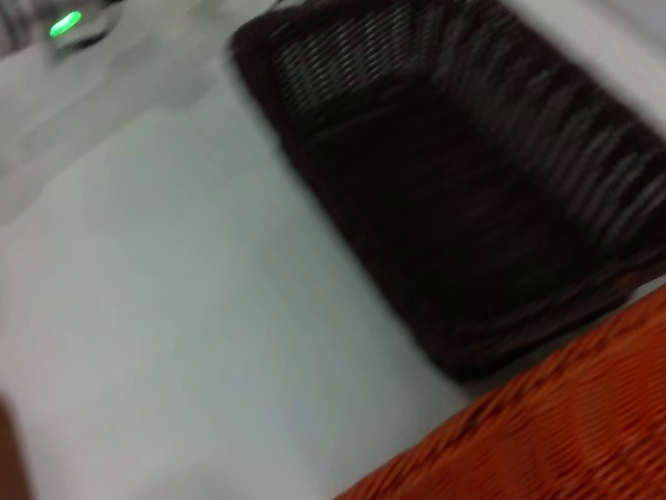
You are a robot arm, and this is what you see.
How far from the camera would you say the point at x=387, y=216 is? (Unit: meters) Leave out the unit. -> 0.501
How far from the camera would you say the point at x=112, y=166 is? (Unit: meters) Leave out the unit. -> 0.549
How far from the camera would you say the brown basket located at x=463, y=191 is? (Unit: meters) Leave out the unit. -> 0.511
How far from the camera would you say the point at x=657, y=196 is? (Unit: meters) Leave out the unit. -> 0.437
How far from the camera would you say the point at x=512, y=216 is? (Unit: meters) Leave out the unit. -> 0.496
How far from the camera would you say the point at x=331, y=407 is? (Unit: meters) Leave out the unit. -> 0.428
